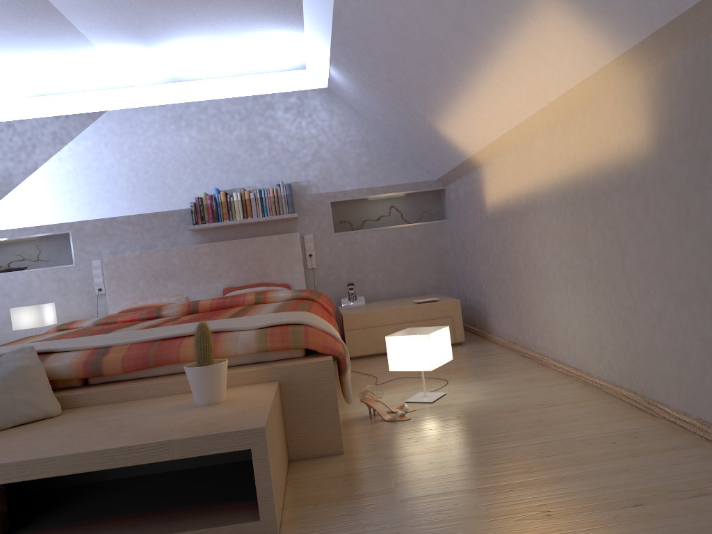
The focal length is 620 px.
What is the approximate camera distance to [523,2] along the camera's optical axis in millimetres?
2274

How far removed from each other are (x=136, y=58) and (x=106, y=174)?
1.10 meters

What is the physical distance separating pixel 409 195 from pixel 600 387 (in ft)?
10.6

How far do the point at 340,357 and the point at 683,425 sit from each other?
1231 mm

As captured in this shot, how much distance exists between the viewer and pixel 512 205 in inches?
145

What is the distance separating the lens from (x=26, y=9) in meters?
3.57

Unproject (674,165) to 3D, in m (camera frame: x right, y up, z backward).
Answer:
(1.04, 0.33, -2.02)

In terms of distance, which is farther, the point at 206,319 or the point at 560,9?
the point at 206,319

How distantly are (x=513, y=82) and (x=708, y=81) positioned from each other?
114cm

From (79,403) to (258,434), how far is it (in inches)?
37.6

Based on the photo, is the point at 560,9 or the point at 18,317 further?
the point at 18,317

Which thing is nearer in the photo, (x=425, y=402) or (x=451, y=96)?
(x=425, y=402)

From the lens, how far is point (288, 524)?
1742 mm

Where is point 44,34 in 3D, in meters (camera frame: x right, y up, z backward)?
(-1.99, 1.49, -3.94)

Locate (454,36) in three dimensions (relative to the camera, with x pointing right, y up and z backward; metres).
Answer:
(0.46, 1.08, -2.89)

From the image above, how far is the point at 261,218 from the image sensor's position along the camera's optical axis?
5.06 meters

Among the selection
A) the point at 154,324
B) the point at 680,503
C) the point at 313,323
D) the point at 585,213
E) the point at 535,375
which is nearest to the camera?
the point at 680,503

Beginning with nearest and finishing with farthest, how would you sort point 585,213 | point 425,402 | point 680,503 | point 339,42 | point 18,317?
point 680,503 → point 585,213 → point 425,402 → point 339,42 → point 18,317

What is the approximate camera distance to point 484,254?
174 inches

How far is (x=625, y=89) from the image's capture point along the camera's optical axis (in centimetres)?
227

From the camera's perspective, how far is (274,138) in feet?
17.4

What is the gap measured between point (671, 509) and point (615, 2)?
1.49 m

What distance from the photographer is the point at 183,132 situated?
5238 mm
